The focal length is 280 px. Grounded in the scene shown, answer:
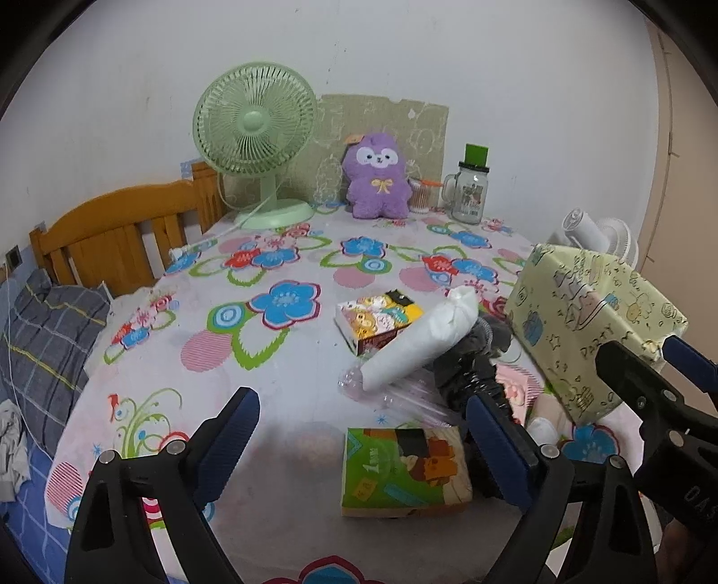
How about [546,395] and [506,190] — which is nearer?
[546,395]

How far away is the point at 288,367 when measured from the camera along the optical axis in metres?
0.226

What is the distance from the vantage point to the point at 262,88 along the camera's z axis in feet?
1.020

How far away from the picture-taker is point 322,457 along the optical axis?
0.164m

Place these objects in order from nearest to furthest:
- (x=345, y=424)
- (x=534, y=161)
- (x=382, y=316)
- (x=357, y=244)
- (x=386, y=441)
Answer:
(x=386, y=441)
(x=345, y=424)
(x=382, y=316)
(x=357, y=244)
(x=534, y=161)

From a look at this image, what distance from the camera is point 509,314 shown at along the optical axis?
0.268 meters

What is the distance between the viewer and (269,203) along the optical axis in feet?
1.691

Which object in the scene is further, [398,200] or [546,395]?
[398,200]

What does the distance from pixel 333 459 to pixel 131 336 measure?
10.50 inches

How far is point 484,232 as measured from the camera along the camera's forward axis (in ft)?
1.766

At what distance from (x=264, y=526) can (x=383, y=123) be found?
2.394 ft

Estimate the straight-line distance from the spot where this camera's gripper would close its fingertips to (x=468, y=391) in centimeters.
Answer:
6.9

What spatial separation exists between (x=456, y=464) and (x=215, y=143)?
522 mm

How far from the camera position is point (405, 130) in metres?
0.561

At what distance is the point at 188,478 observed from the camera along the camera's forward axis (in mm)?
57

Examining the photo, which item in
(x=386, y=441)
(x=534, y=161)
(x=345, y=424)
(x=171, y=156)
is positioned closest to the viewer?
(x=386, y=441)

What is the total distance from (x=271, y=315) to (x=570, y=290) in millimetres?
287

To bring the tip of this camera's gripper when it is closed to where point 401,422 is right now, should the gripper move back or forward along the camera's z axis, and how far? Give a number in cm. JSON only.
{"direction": "forward", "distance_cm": 5.4}

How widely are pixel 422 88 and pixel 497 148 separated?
262 mm

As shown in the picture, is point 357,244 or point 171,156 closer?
point 357,244

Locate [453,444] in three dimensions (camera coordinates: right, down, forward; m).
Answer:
(0.055, 0.078, 0.147)

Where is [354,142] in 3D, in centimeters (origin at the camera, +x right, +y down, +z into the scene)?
(-1.7, -38.3, 53.3)

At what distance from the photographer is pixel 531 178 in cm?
64.0

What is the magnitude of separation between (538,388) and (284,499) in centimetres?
22.6

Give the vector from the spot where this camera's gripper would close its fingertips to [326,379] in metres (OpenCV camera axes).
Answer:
(-0.028, 0.018, 0.086)

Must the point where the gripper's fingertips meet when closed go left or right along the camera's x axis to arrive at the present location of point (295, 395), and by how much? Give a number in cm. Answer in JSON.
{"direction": "left", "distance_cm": 5.1}

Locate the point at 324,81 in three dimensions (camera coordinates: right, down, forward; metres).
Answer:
(-0.086, -0.539, 0.467)
